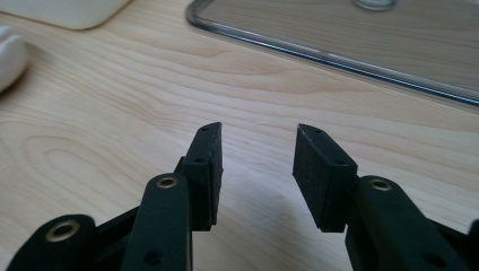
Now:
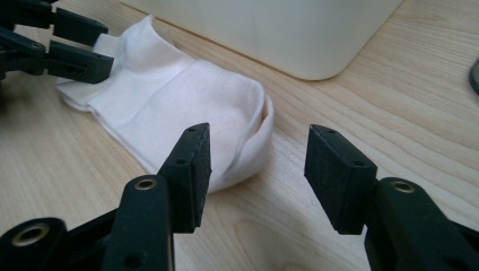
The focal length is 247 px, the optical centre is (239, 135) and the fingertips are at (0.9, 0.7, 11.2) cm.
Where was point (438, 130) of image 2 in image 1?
[159, 44]
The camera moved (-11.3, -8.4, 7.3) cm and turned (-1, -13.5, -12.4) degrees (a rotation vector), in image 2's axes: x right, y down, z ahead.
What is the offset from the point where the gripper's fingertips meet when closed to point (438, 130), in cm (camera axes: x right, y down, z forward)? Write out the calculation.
Same point in image 1: (159, 44)
Lens distortion: small
Corrected for the turn = (159, 44) rotated by (1, 13.5, 12.4) degrees = (240, 34)
Shift in x = 240 - 438 = -198 px
Pixels from centre = 240 - 239 = 1 px
Depth = (focal length × move right - pixels from centre × move ahead) / shift = (247 × (-11.3) - 1 × 7.3) / (-198) = (-2791.1 - 7.3) / (-198) = -2798.4 / (-198) = 14.1 cm
Right of the camera ≈ 11.6 cm
Down from the camera ≈ -0.3 cm
Offset = (right, down, depth) - fingertips = (11.6, -0.3, 14.1) - (0.9, 0.7, 11.2) = (10.7, -1.0, 2.9) cm
Between the fingers? no
